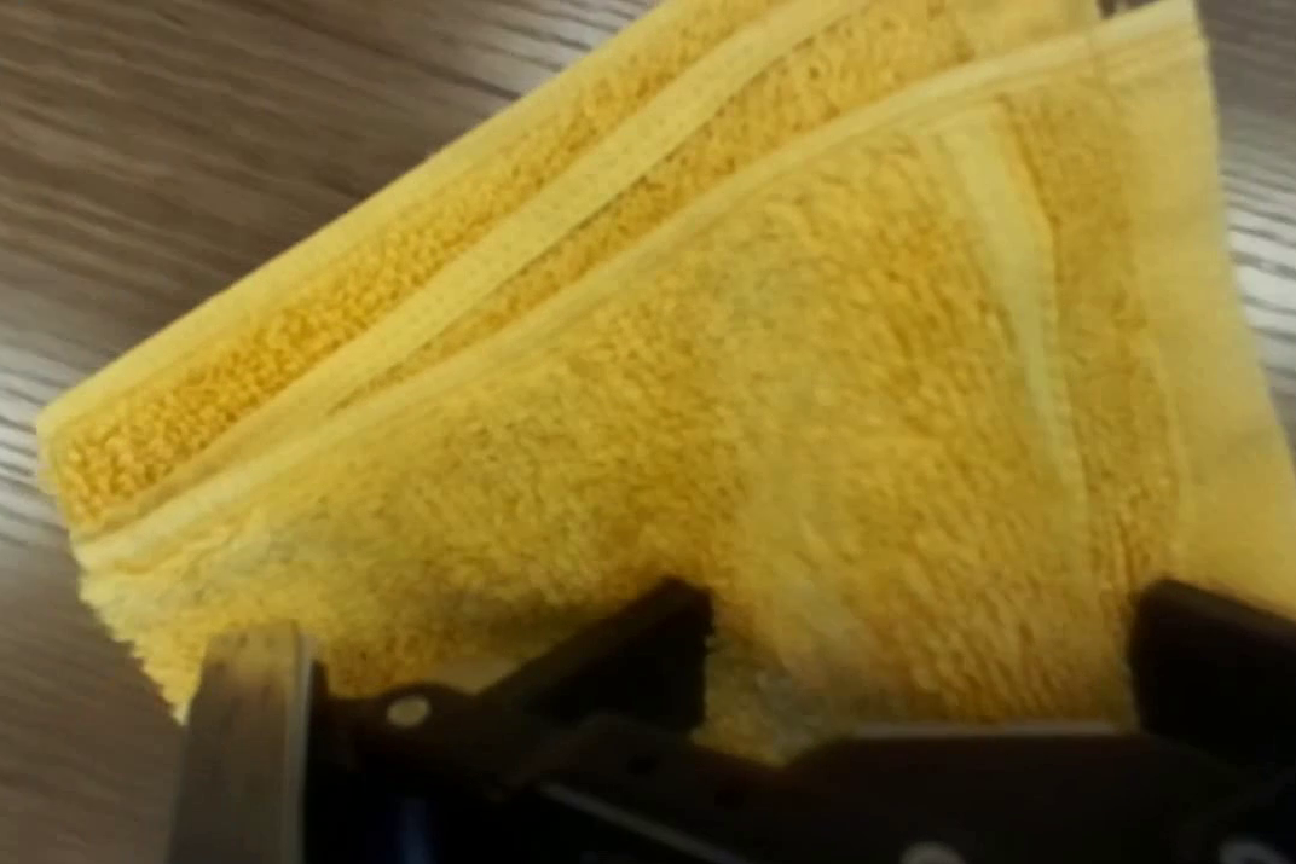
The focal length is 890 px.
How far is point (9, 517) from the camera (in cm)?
14.0
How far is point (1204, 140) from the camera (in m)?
0.129
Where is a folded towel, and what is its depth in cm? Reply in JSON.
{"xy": [880, 398], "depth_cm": 13.0}
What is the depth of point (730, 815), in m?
0.075
